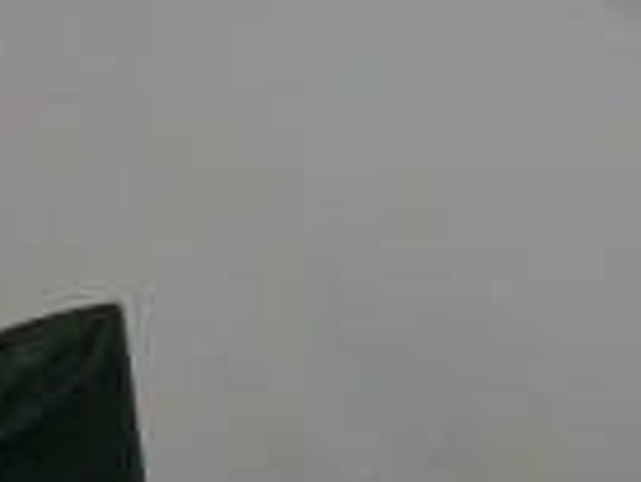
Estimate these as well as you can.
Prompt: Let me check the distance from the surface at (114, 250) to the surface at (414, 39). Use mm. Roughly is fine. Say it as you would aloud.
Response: Ninety-five millimetres.

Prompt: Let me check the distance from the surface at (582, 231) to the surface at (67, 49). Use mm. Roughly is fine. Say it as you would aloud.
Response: One hundred thirty-three millimetres.

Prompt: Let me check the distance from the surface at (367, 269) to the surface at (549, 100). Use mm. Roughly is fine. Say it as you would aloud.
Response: Seventy millimetres.

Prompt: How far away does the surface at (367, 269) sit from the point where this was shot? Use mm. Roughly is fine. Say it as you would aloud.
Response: Two hundred seventeen millimetres.

